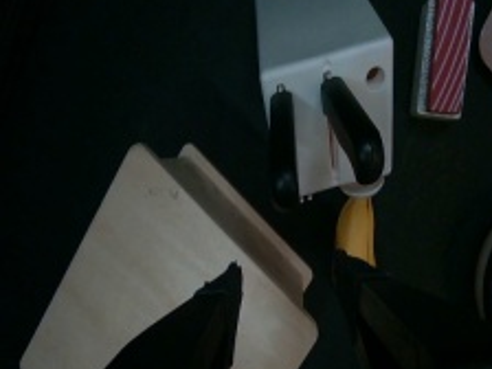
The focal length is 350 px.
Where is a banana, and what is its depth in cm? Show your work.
Location: (356, 220)
Opposite edges: (337, 231), (374, 231)
Span in the image = 374 − 337 = 37 px
True span ≈ 3.2 cm
Depth = focal length × true span / span in the image = 350 × 3.2 / 37 = 30.3 cm
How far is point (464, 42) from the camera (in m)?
0.270
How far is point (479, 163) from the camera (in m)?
0.308
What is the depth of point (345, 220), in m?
0.298
